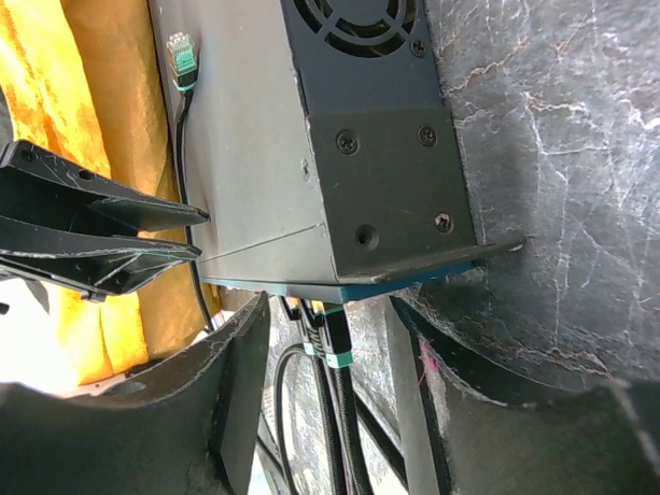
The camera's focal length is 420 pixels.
Prompt: Let me know the depth of the seated black plug @ (334, 338). Round it. Answer in a sentence.
Response: In this image, the depth of the seated black plug @ (334, 338) is roughly 15 cm.

Prompt: Who is nearer to the camera, the point at (647, 42) or the point at (92, 72)? Answer in a sentence.
Response: The nearer to the camera, of the point at (647, 42) and the point at (92, 72), is the point at (647, 42).

Prompt: Which object, the point at (447, 221) or the point at (446, 450), has more distance to the camera? Answer in a sentence.
Response: Of the point at (447, 221) and the point at (446, 450), the one farther from the camera is the point at (447, 221).

Prompt: distance camera the point at (104, 163)
Round it. Answer in a sentence.
Response: The camera is separated from the point at (104, 163) by 43 cm.

Prompt: Could you estimate how far the point at (351, 164) is from the camera? Round it. Answer in a sentence.
Response: In camera coordinates, the point at (351, 164) has a depth of 10 cm.

Prompt: Report the point-to-point distance between the point at (351, 164) and the seated black plug @ (334, 338). Round it. Answer in a sentence.
Response: The direct distance between the point at (351, 164) and the seated black plug @ (334, 338) works out to 7 cm.

